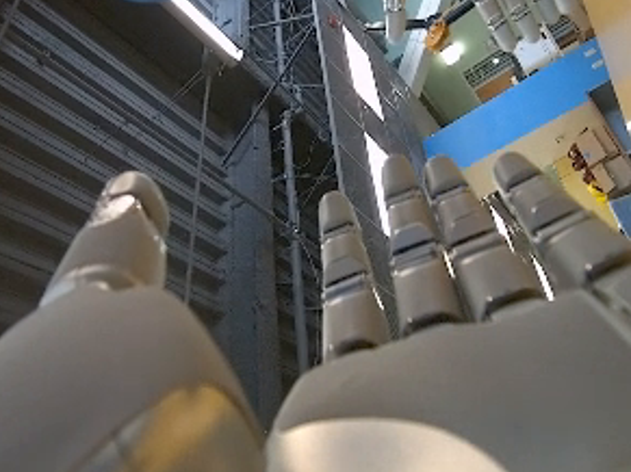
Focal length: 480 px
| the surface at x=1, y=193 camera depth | 10ft |
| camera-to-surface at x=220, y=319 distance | 13ft |
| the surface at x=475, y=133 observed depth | 21ft |
